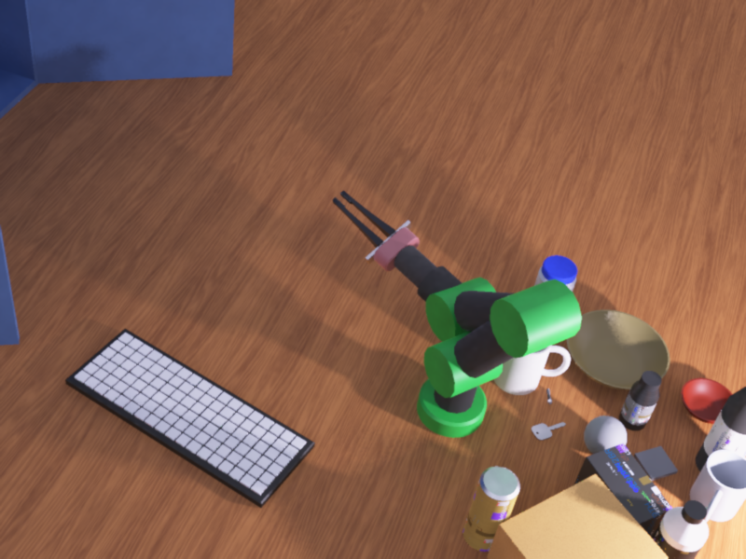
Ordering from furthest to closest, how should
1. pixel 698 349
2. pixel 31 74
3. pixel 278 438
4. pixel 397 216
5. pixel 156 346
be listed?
pixel 31 74
pixel 397 216
pixel 698 349
pixel 156 346
pixel 278 438

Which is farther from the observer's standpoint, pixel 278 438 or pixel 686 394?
pixel 686 394

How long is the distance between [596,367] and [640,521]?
337 mm

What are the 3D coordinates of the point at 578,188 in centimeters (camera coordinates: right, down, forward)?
(39.2, -17.3, 208.1)

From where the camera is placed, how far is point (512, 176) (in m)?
2.084

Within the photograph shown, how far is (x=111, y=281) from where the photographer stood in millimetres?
1772

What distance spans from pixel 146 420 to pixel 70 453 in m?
0.114

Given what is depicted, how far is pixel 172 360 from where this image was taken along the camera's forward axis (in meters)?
1.655

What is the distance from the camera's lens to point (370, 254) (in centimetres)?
170.4

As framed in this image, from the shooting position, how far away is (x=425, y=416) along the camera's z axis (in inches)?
63.96

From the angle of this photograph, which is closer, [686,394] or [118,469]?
[118,469]

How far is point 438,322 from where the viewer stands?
5.377ft

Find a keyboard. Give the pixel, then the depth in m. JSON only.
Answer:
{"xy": [192, 416], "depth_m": 1.581}

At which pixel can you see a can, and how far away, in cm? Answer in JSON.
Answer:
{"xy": [490, 507], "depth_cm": 142.1}

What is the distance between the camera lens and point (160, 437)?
155.3 centimetres

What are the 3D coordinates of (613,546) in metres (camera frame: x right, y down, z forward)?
(0.315, 0.350, 1.431)

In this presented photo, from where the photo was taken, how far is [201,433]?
5.126 feet

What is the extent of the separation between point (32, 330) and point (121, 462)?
290mm

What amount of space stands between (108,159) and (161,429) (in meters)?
0.631
